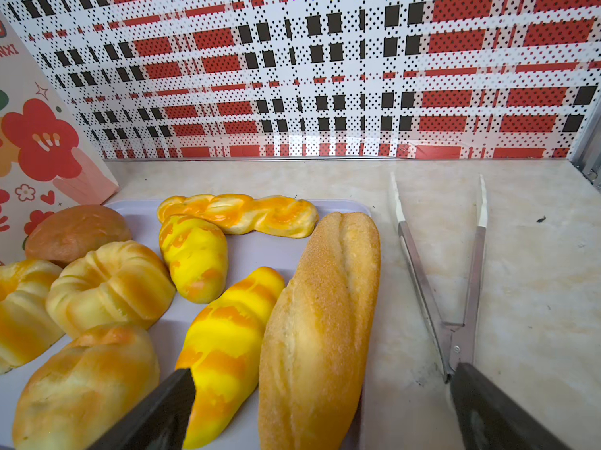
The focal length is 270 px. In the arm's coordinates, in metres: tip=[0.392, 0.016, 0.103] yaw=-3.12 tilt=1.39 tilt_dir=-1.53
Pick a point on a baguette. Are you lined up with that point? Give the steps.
Baguette: pixel (315, 341)
Going straight down, the gripper lands at: (328, 448)
Gap right in the picture ≈ -0.004 m
Gap up in the picture ≈ 0.041 m
Picture right, in the arm's axes = (cos(yaw), sin(yaw)) = (cos(-3.12), sin(-3.12)) = (-1.000, -0.022)
Picture up, in the arm's axes = (-sin(yaw), cos(yaw)) = (0.022, -1.000)
Move = gap right × picture right + gap up × picture up = -0.004 × (-1.000, -0.022) + 0.041 × (0.022, -1.000) = (0.005, -0.041) m
Target = tip + move = (0.392, 0.016) + (0.005, -0.041) = (0.397, -0.025) m
Length of the move = √(0.005² + (-0.041)²) = 0.041 m
Lined up (within 0.02 m)? 0.041 ≥ 0.02, so no
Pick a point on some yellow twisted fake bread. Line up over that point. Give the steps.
Yellow twisted fake bread: pixel (276, 215)
Going straight down, the gripper lands at: (328, 448)
Gap right in the picture ≈ -0.051 m
Gap up in the picture ≈ 0.200 m
Picture right, in the arm's axes = (cos(yaw), sin(yaw)) = (cos(-3.12), sin(-3.12)) = (-1.000, -0.022)
Picture up, in the arm's axes = (-sin(yaw), cos(yaw)) = (0.022, -1.000)
Move = gap right × picture right + gap up × picture up = -0.051 × (-1.000, -0.022) + 0.200 × (0.022, -1.000) = (0.055, -0.199) m
Target = tip + move = (0.392, 0.016) + (0.055, -0.199) = (0.447, -0.183) m
Length of the move = √(0.055² + (-0.199)²) = 0.206 m
Lined up before the move (within 0.02 m)? 0.206 ≥ 0.02, so no
